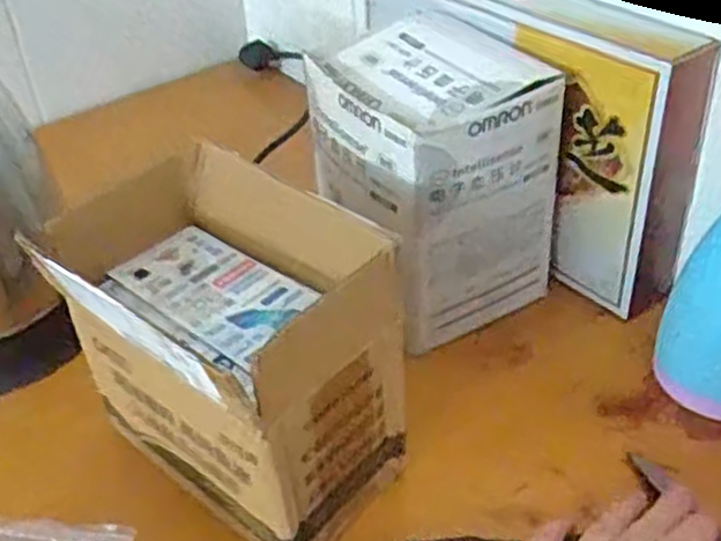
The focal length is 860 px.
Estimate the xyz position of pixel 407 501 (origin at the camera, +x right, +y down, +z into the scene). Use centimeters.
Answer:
(2.6, 13.0, 48.8)

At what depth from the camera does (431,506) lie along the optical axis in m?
0.487

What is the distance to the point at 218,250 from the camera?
52.1 centimetres

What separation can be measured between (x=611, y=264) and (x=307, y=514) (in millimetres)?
272

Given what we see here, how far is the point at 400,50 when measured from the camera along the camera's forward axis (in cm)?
57.8

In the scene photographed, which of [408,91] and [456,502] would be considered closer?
[456,502]

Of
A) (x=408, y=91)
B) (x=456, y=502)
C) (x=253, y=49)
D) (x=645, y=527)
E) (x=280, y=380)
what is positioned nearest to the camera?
(x=280, y=380)

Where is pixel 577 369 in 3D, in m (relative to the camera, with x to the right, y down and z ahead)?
(0.145, 0.066, 0.580)

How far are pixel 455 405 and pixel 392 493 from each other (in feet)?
0.271

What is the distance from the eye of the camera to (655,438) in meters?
0.524

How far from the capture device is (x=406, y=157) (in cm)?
50.1

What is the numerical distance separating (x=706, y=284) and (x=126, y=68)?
717mm

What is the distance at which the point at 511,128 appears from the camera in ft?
1.688

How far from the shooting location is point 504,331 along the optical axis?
60.9 centimetres

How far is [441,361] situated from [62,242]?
25.5 cm

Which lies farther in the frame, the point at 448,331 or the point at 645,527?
the point at 448,331

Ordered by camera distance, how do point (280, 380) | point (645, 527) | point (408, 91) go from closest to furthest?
point (280, 380) → point (645, 527) → point (408, 91)

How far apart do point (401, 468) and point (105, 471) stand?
0.186m

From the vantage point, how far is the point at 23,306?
61.7cm

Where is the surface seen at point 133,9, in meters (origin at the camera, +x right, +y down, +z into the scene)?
(-0.254, -0.292, 0.961)

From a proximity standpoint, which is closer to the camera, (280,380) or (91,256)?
(280,380)

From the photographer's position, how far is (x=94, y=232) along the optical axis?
1.607ft

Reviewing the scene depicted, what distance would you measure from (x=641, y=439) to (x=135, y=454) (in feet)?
1.014
